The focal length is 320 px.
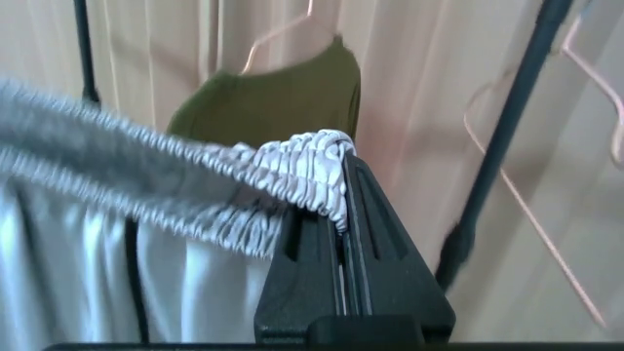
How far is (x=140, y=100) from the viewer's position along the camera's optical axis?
768 mm

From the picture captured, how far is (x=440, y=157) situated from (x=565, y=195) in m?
0.225

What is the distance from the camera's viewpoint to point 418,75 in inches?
21.71

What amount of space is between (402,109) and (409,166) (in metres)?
0.115

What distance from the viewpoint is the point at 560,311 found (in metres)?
0.664

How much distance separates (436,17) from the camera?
50.6 cm

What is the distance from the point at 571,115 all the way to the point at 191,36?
711 millimetres

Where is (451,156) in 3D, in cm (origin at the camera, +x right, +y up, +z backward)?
(26.0, 4.1, -59.4)

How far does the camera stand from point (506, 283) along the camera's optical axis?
2.212ft

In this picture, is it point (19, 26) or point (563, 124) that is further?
point (19, 26)

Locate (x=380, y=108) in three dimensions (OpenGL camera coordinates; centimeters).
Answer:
(12.8, 13.1, -59.8)

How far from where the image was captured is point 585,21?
45.5 centimetres

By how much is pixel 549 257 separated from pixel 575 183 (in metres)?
0.164

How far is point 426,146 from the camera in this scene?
0.604 m

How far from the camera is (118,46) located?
715 mm

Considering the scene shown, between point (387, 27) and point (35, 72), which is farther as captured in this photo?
point (35, 72)

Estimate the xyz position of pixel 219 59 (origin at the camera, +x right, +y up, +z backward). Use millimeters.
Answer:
(-194, 246, -657)

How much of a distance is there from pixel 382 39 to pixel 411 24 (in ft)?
0.168

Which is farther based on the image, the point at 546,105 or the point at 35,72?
the point at 35,72

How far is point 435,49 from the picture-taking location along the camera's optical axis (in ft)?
1.728

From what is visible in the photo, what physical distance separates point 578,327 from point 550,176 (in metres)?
0.361
